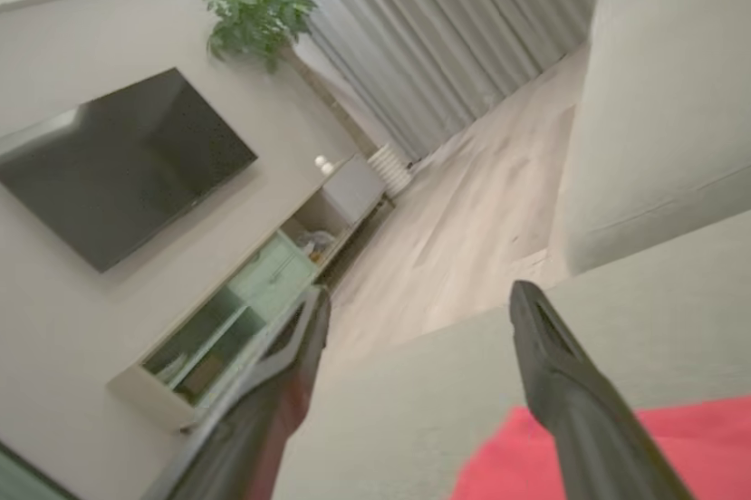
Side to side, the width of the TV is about seventy-one centimetres.
